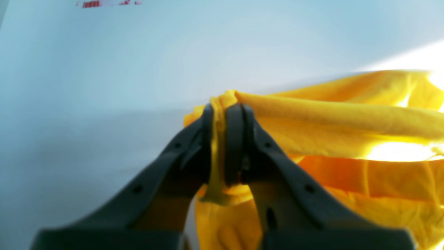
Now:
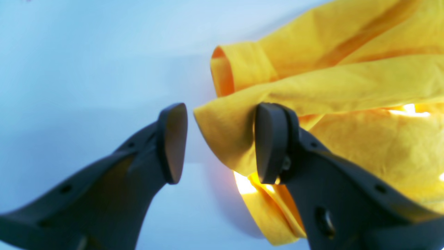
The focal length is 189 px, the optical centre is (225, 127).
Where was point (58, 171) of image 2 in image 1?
[77, 148]
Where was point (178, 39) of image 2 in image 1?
[206, 44]
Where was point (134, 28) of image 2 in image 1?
[171, 34]
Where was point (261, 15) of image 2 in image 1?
[274, 31]
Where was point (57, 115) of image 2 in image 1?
[91, 98]
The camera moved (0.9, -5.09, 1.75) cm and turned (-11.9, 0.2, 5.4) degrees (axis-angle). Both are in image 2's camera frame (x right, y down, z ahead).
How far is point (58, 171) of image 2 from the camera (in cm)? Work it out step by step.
Match in image 1: (77, 148)
Lens distortion: small
Corrected for the turn = (77, 148) rotated by (11.9, -0.2, -5.4) degrees = (78, 122)
Shift in y = 122 - 171 = -49 px
Pixels from centre = 122 - 127 = -5 px
Depth = (focal length * move down - pixels from centre * move ahead) / shift = (189 * (-5.09) - (-5) * 1.75) / (-49) = (-962.01 - (-8.75)) / (-49) = -953.26 / (-49) = 19.5 cm
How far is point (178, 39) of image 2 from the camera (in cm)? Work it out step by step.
Match in image 1: (206, 44)
Lens distortion: small
Corrected for the turn = (206, 44) rotated by (11.9, -0.2, -5.4) degrees = (192, -6)
Shift in y = -6 - 39 = -45 px
Pixels from centre = -6 - 127 = -133 px
Depth = (focal length * move down - pixels from centre * move ahead) / shift = (189 * (-5.09) - (-133) * 1.75) / (-45) = (-962.01 - (-232.75)) / (-45) = -729.26 / (-45) = 16.2 cm
